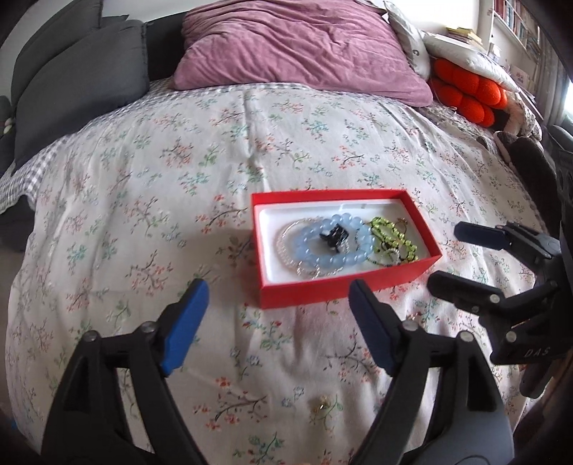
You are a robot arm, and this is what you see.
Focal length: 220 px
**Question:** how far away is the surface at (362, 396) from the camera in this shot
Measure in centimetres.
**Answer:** 13.8

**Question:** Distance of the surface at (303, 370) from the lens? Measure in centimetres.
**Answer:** 15.4

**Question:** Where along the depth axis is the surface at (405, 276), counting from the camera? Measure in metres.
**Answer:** 0.190

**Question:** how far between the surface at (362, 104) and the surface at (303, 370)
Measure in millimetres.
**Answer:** 485

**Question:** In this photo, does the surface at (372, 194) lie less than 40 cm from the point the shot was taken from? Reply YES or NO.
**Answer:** YES

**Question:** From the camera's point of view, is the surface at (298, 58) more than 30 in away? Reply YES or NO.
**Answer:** NO

